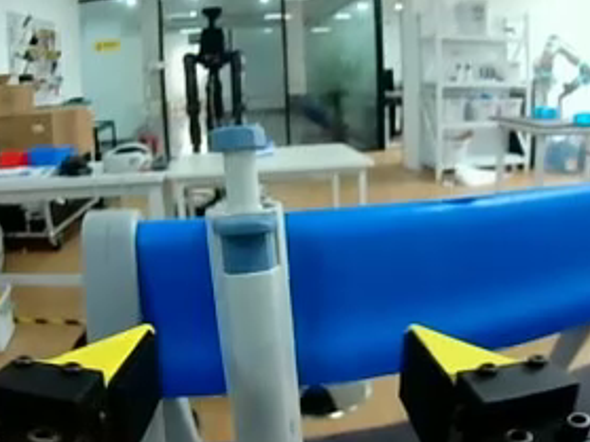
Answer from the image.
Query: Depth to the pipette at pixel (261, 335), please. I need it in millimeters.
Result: around 134 mm
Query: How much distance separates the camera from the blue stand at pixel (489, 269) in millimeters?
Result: around 177 mm
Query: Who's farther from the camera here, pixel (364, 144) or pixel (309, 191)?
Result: pixel (364, 144)
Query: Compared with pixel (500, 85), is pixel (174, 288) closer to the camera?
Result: yes
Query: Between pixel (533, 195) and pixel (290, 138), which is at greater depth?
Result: pixel (290, 138)
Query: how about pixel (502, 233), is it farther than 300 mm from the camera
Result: no
